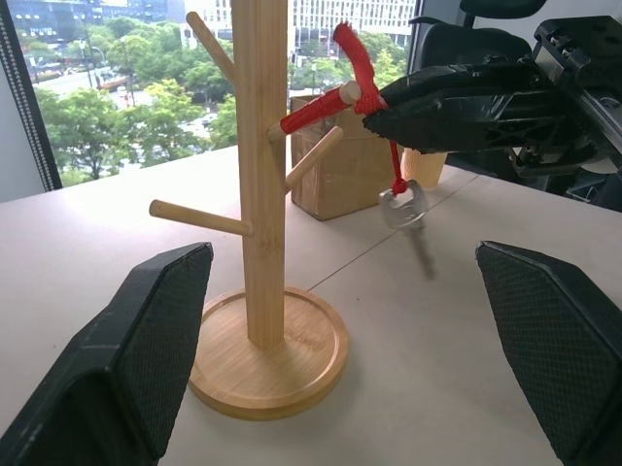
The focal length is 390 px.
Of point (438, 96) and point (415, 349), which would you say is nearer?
point (438, 96)

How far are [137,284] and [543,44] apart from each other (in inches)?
7.29

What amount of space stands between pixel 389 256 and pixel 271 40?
287mm

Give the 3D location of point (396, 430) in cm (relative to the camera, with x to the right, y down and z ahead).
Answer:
(5.3, 12.3, 23.8)

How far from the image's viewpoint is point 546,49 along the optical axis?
0.16 metres

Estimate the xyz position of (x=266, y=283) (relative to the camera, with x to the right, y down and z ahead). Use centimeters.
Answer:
(-3.1, 3.4, 26.6)

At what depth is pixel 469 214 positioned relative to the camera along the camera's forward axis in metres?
0.54

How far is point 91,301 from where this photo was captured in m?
0.33

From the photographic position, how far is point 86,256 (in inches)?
15.41

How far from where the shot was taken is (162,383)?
69 mm

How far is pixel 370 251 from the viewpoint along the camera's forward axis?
0.43 metres

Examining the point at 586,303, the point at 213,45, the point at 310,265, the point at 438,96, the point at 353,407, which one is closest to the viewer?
the point at 586,303

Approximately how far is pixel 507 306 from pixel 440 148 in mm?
93

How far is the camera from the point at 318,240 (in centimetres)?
45.2

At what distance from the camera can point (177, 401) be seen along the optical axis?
0.250 ft

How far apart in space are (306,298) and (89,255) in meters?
0.24

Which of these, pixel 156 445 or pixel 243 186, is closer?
pixel 156 445
